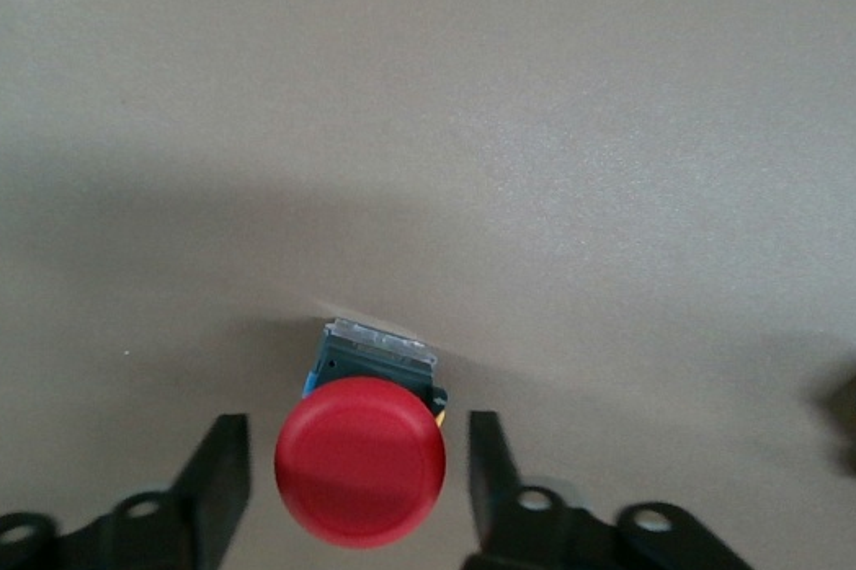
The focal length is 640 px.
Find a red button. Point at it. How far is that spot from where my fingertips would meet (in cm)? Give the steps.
Where the fingertips would meet: at (359, 445), depth: about 16.4 cm
Red button: at (358, 459), depth: about 13.8 cm
Forward = object depth - fingertip depth = 13.8 - 16.4 = -2.6 cm
Right of the fingertips: about 0.2 cm
Down from the fingertips: about -0.7 cm
Total distance = sqrt(forward^2 + right^2 + down^2) = sqrt((-2.6)^2 + 0.2^2 + (-0.7)^2) = 2.7 cm
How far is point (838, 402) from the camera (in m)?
0.22
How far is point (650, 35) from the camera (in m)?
0.21
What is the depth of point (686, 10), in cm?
21.3
